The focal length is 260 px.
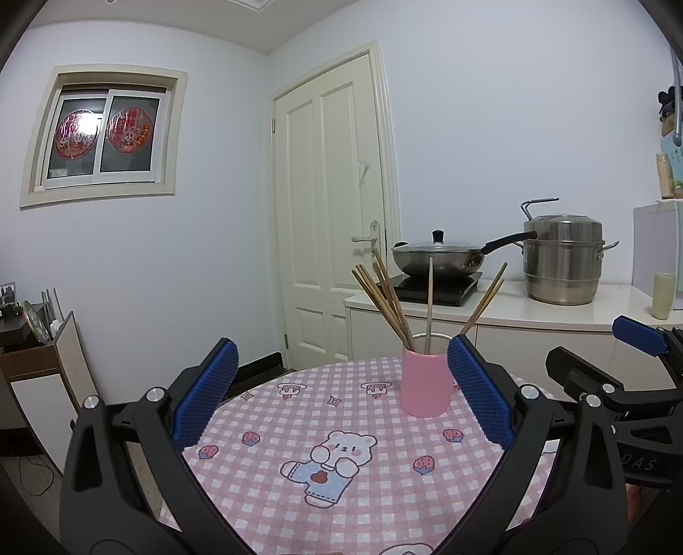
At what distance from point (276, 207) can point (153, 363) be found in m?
1.276

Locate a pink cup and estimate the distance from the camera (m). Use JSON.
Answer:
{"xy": [426, 384], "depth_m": 0.321}

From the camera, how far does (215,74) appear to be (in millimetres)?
1339

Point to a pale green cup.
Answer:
(663, 296)

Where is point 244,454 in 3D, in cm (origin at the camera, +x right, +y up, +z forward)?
(-12.7, -24.5, 25.5)

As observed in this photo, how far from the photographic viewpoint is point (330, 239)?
1456 mm

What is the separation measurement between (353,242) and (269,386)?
999 millimetres

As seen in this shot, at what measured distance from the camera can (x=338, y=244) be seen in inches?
55.90

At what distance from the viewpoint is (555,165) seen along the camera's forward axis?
28.47 inches

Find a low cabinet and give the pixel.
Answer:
(39, 367)

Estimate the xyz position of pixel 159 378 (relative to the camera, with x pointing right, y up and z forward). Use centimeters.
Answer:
(-108.5, -68.0, 117.0)

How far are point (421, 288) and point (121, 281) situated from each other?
1440 mm

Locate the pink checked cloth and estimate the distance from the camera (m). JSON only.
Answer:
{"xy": [342, 470], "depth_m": 0.239}

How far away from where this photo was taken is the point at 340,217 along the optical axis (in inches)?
54.88

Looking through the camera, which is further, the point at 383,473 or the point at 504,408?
the point at 383,473

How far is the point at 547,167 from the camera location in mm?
747

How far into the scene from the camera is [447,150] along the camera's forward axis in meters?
0.998

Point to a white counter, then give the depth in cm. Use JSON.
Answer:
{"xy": [555, 312], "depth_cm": 49.0}

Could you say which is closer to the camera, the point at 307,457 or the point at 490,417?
the point at 490,417

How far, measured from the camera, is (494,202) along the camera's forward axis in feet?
2.987

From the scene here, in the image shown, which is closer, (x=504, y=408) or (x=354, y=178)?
(x=504, y=408)

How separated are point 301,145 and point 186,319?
1272 millimetres

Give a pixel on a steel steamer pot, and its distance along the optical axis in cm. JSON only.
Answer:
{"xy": [564, 256], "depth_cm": 50.8}
